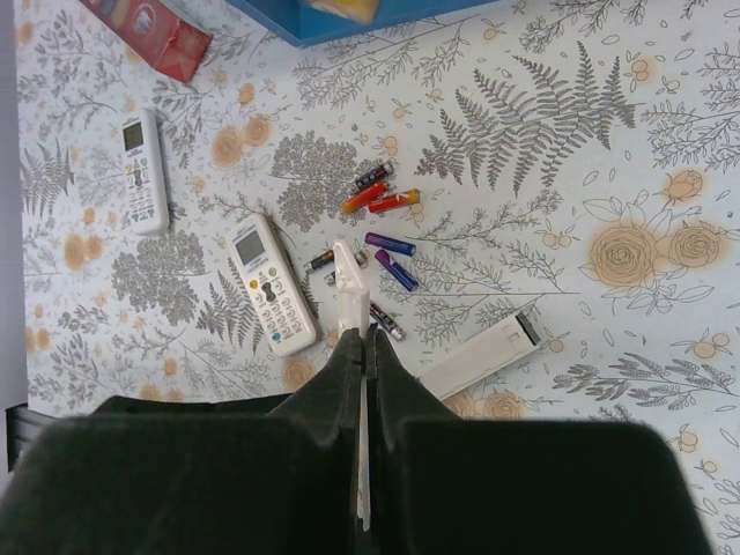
In camera coordinates, the spot at x=444, y=164 has a depth of 35.7 centimeters.
The distance between the lens and the spot at x=258, y=370 is 45.0 centimeters.
The distance from the spot at x=258, y=370 to the spot at x=334, y=502 is 41.5 centimeters.
By my estimate, the spot at x=246, y=362 is 45.7 centimeters from the camera.
The spot at x=163, y=320 appears at a camera distance of 50.7 centimeters.
The segment joining the spot at x=163, y=320 and the spot at x=444, y=164 has a length of 35.4 centimeters.
